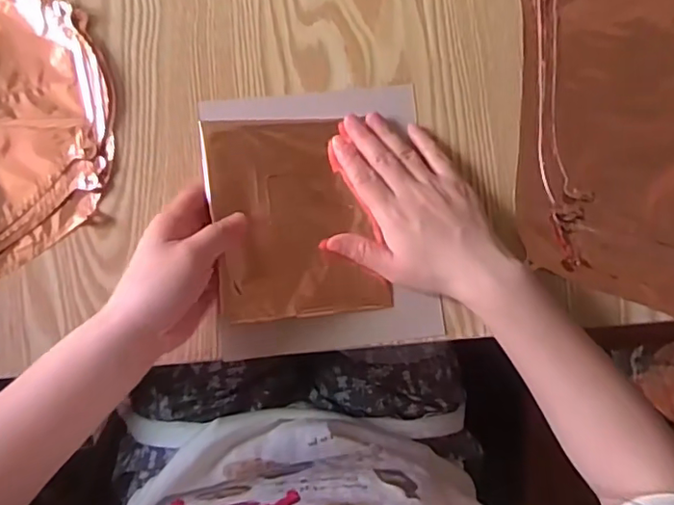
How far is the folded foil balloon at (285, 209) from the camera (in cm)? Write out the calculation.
Endpoints: (295, 119), (295, 317)
True size ≈ 14.3 cm
Size in the image = 317 − 119 = 198 px
Focal length ≈ 590 px
Depth = focal length × true size / size in the image = 590 × 14.3 / 198 = 42.6 cm
